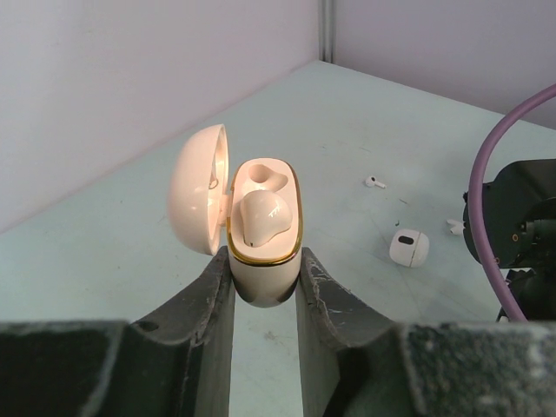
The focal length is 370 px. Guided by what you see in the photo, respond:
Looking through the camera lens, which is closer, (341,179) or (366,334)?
(366,334)

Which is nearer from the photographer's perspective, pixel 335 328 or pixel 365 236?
pixel 335 328

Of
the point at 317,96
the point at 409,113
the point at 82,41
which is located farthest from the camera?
the point at 317,96

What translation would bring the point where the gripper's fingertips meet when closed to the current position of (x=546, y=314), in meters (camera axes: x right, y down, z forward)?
(0.204, 0.061, 0.128)

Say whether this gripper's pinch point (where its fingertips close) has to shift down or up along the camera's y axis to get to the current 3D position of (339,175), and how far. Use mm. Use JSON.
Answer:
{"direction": "up", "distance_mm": 73}

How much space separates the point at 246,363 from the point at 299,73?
0.70m

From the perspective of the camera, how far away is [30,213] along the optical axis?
60.2cm

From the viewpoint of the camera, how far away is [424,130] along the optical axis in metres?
0.68

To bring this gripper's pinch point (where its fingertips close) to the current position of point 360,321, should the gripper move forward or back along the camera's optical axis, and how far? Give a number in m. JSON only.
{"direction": "back", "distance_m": 0.073}

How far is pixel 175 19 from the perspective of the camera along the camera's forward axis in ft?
2.09

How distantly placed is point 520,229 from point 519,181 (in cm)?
2.9

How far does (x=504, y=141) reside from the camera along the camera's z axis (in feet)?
2.10

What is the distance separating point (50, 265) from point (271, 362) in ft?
1.15

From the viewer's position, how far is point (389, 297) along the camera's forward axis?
17.42 inches

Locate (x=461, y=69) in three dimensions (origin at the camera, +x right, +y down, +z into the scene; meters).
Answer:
(0.373, -0.281, 0.755)

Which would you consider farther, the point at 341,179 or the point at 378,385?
the point at 341,179

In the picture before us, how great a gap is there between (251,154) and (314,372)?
60.8 cm

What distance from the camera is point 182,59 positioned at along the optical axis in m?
0.68

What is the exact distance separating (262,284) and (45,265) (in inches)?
20.94

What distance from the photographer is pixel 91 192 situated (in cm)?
63.5

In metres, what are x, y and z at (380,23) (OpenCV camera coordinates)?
(0.227, -0.407, 0.822)

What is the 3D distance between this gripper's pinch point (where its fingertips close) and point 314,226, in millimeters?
390

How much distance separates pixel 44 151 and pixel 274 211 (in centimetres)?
60.1

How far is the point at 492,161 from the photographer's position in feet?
1.98

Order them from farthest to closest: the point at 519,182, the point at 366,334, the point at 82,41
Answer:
the point at 82,41, the point at 519,182, the point at 366,334

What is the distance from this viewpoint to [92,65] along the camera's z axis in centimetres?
57.3

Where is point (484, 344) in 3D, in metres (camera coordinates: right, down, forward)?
(0.018, 0.012, 0.033)
